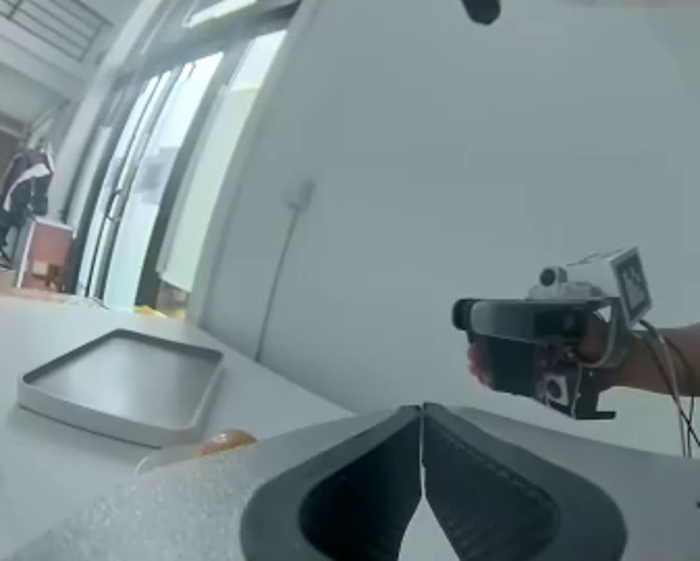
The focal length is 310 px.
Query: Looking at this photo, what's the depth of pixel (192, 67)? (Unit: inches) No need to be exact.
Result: 84
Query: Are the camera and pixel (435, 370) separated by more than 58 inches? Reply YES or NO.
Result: NO
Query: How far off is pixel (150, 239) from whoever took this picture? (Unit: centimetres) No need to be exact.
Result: 179
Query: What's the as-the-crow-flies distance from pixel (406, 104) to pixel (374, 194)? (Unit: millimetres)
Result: 306
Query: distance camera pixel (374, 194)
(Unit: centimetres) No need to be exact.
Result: 87
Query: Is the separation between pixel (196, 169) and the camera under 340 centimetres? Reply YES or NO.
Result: YES
